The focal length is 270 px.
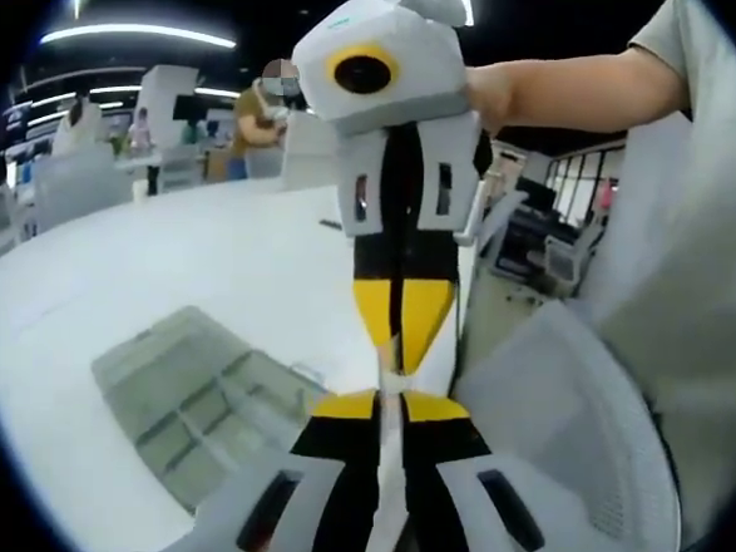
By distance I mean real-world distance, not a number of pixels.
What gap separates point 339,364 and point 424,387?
0.348ft

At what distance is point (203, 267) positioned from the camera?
430 mm

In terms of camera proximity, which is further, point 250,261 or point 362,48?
point 250,261

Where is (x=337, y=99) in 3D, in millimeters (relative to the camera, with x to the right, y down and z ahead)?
(-15, -78, 99)

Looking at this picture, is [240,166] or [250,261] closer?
[250,261]

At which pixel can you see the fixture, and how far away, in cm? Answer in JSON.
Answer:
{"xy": [205, 399], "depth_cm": 18.4}

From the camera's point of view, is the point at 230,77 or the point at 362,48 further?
the point at 230,77

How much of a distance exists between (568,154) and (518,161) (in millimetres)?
1260

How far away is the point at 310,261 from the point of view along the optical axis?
0.537 m

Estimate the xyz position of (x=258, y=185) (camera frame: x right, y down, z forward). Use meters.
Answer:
(-0.541, -0.444, 1.181)

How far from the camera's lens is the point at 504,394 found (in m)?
0.233

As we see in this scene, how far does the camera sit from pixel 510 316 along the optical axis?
2.014 metres

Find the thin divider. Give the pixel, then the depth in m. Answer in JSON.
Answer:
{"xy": [388, 361], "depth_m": 0.118}

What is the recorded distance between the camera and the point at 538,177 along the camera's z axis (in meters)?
4.750

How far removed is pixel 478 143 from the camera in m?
0.108

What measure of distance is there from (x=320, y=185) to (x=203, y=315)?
1215 mm

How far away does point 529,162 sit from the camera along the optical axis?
15.412 ft

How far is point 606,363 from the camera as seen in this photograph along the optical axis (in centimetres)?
13.7

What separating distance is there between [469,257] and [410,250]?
72.4 centimetres
